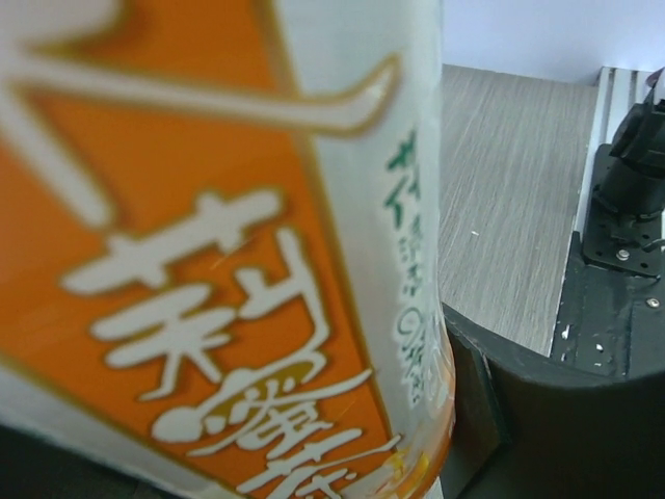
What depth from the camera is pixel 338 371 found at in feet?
0.23

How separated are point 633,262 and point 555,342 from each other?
0.13 metres

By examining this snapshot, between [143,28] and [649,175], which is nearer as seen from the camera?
[143,28]

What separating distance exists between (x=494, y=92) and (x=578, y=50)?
0.15m

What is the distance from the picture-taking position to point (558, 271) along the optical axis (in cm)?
41.5

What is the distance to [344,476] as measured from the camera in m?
0.08

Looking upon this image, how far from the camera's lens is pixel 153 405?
0.06 meters

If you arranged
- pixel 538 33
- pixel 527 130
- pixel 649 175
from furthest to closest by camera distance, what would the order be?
pixel 538 33 → pixel 527 130 → pixel 649 175

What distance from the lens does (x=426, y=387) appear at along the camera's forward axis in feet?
0.27

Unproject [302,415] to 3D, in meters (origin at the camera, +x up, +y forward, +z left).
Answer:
(-0.029, 0.072, 0.005)

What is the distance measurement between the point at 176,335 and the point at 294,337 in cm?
1.8

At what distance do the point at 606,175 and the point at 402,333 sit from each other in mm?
482

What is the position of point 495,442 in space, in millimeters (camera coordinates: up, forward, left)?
(-34, 73, -29)

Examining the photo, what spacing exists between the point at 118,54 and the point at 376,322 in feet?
0.17

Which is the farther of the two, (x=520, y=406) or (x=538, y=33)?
(x=538, y=33)

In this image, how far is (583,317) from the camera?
380mm

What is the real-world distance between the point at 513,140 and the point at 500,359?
54.5 cm

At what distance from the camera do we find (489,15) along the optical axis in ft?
2.12

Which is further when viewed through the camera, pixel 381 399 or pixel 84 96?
pixel 381 399

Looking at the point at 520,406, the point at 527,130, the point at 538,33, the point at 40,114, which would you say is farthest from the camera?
the point at 538,33

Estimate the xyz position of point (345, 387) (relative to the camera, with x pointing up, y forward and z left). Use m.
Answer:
(-0.024, 0.072, -0.002)

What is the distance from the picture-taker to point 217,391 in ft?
0.21

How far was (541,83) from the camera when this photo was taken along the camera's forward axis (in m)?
0.64
